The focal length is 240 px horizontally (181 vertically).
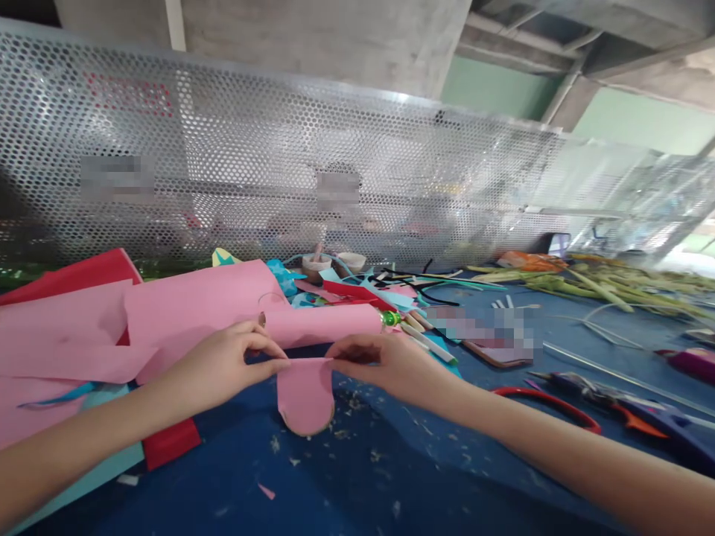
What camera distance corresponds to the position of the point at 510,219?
2.696 ft

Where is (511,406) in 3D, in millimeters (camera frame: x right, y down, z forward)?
(110, 137, 205)

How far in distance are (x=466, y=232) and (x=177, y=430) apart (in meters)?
0.85

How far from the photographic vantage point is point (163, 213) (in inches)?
20.97

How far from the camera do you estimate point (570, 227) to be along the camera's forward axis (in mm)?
1104

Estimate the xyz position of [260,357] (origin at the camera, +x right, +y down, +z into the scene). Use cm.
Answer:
(-10.5, 13.1, 24.0)

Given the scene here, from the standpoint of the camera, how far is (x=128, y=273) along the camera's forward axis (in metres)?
0.33

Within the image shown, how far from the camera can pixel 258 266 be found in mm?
435

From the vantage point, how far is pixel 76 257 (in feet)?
1.49

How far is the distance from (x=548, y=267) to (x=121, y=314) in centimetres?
113.8

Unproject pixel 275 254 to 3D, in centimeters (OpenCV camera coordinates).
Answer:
(-22.4, -5.0, 61.1)

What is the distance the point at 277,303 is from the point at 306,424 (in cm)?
22.5

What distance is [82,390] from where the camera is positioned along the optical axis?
176mm

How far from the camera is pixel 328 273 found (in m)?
0.53

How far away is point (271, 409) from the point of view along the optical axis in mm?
224

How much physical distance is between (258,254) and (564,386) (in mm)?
615
